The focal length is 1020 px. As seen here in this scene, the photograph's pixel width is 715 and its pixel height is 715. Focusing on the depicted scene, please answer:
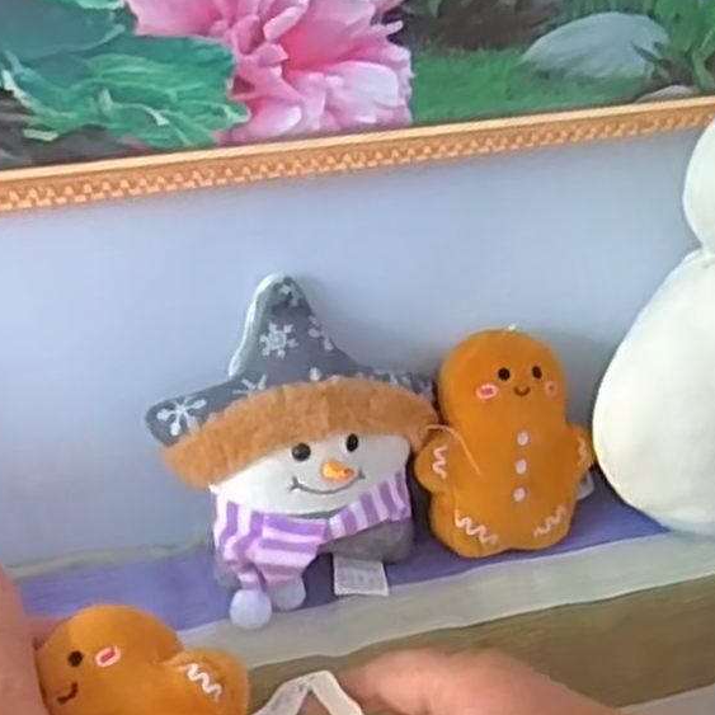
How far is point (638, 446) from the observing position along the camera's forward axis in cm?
45.6

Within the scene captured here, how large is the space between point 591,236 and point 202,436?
0.204 m

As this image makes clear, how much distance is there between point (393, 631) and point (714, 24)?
0.292 metres

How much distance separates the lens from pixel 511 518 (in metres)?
0.462

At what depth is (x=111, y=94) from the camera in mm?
396

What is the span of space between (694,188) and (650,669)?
0.221 meters

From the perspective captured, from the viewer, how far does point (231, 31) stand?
0.398m

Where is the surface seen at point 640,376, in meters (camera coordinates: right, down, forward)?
(0.127, 0.010, 0.452)

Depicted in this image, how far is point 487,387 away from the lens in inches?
17.99

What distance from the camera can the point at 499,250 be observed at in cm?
48.5

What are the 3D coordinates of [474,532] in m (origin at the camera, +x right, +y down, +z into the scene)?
(0.054, 0.081, 0.459)

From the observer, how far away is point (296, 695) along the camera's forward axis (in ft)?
1.199

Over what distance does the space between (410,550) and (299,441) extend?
0.088 meters

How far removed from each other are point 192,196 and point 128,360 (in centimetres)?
7.3

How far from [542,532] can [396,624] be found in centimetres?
8.5

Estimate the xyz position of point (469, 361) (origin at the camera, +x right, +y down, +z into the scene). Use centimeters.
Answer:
(5.1, 0.3, 46.5)

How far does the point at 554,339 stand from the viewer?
509 millimetres

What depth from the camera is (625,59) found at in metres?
0.447
